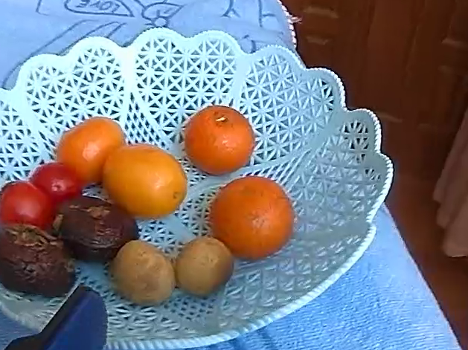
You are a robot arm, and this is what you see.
From the viewpoint of someone looking back toward the camera, is the dark brown fruit seen at (31, 262) left of the orange seen at (250, 215)? Format: JSON
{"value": "no"}
A mislabeled point sits on the dark brown fruit seen at (31, 262) although it was supposed to mark the orange seen at (250, 215). Is the mistake an offset to the right or left? Format: JSON
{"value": "left"}
Which half of the picture would contain the part of the pale blue lattice basket seen at (321, 148), left or right, after a flip that keeps the left and right edges where they are? Format: JSON
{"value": "right"}
